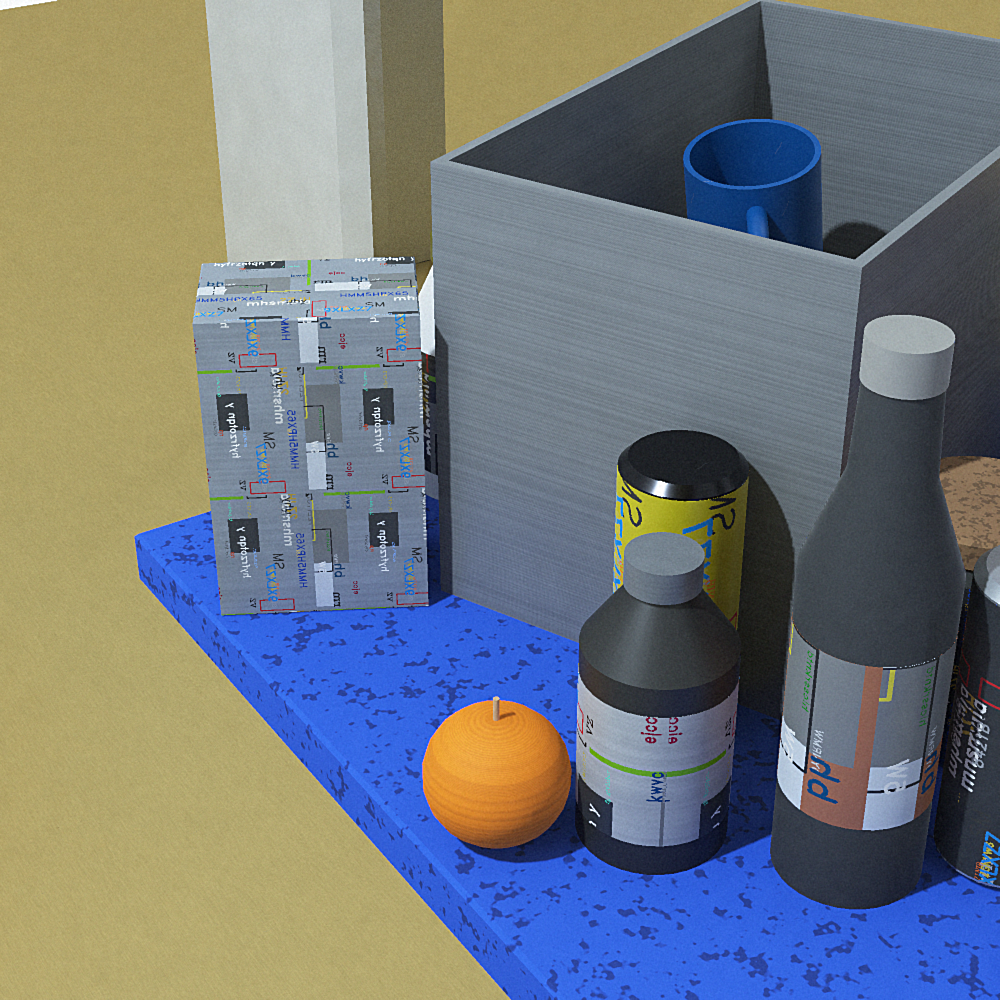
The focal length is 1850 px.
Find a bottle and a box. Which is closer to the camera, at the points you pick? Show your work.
Bottle: pixel (656, 714), depth ≈ 68.7 cm
Box: pixel (313, 433), depth ≈ 83.5 cm
Comparison: 68.7 < 83.5
Closer: bottle
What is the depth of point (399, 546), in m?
0.870
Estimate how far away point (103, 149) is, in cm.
410.7
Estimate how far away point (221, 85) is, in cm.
273.8
